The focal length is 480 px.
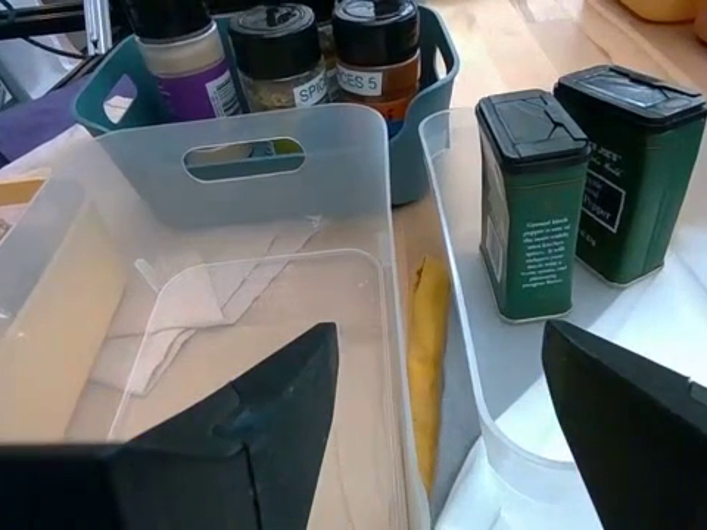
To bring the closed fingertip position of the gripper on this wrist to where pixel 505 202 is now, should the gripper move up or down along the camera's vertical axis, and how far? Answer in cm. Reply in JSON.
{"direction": "up", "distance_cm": 4.2}

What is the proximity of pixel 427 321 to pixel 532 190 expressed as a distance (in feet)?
0.258

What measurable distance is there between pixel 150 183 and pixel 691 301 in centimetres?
26.0

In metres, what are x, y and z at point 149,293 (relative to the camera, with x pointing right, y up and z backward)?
(-0.107, -0.015, -0.263)

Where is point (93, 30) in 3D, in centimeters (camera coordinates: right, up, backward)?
(-31.7, 28.8, -61.2)

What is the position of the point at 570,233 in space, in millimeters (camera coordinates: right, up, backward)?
(82, 12, -175)

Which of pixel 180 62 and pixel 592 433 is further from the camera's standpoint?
pixel 180 62

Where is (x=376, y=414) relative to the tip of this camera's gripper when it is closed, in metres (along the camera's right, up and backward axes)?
(-0.010, -0.043, -0.090)

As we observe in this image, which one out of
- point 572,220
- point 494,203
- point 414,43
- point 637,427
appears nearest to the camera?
point 637,427

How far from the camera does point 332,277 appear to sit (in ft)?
0.844

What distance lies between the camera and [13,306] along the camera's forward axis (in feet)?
0.583

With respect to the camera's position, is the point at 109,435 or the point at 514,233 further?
the point at 109,435

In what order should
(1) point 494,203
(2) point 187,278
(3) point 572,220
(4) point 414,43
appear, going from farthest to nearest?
(2) point 187,278 → (4) point 414,43 → (1) point 494,203 → (3) point 572,220

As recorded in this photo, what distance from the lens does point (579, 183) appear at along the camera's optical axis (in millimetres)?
161

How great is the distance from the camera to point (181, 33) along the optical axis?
27.6cm

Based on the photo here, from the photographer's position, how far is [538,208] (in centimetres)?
16.8

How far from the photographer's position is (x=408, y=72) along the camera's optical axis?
0.249m

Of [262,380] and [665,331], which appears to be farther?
[665,331]

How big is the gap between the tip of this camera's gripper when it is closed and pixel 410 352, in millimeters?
101

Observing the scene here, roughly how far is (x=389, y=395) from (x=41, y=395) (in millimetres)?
136

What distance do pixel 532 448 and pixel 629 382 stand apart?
114 mm

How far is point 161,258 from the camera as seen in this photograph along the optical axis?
0.897 feet

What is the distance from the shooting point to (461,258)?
0.247 m

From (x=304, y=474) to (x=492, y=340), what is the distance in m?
0.143

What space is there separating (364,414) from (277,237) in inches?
4.69

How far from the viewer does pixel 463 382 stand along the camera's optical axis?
0.194 metres

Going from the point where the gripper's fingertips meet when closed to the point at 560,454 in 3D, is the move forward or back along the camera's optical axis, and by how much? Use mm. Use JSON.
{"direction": "forward", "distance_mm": 59}
